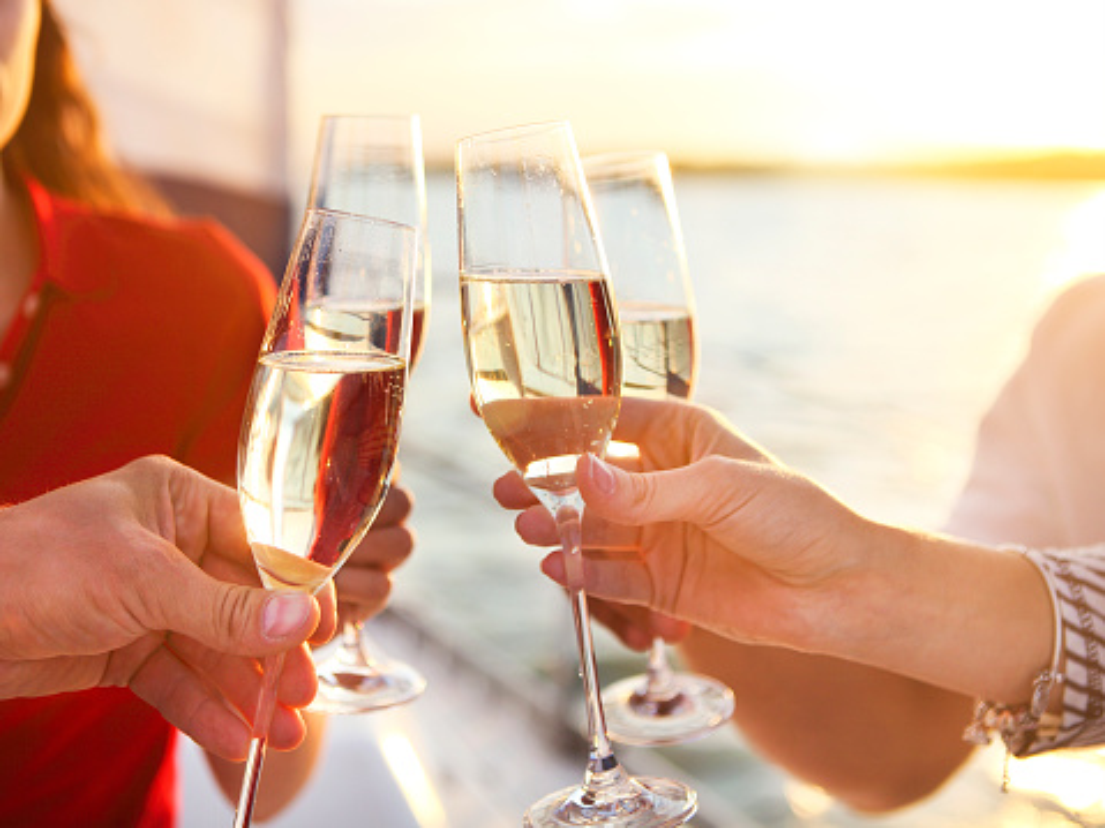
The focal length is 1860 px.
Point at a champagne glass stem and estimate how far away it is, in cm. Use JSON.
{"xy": [584, 642], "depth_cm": 55.9}
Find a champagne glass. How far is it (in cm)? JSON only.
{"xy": [386, 194], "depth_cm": 69.8}
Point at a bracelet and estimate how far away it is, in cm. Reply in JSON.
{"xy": [1023, 713], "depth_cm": 62.7}
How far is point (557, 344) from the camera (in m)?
0.546
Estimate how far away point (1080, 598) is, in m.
0.621
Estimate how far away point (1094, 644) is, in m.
0.618
